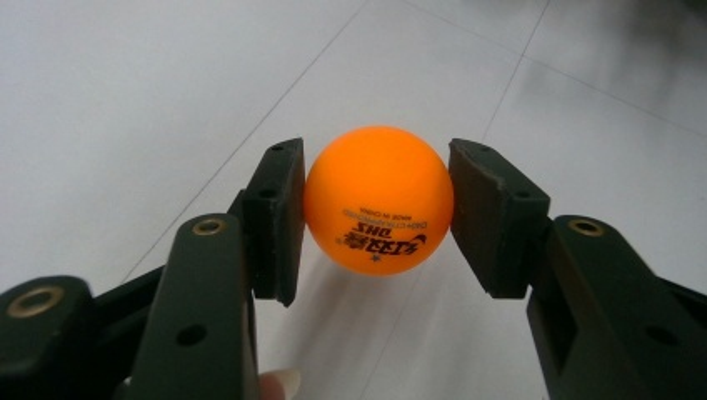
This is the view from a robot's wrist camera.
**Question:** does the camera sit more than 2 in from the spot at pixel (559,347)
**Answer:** yep

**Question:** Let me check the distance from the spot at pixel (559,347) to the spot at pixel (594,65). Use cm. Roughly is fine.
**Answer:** My estimate is 20 cm.

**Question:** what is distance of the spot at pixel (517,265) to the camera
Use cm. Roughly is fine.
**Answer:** About 8 cm from the camera.

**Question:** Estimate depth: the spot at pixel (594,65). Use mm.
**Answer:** About 204 mm from the camera.

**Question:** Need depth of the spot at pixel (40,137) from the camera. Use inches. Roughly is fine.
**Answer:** 6 in or so.

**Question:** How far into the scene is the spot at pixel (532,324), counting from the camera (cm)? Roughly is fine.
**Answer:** Somewhere near 8 cm.

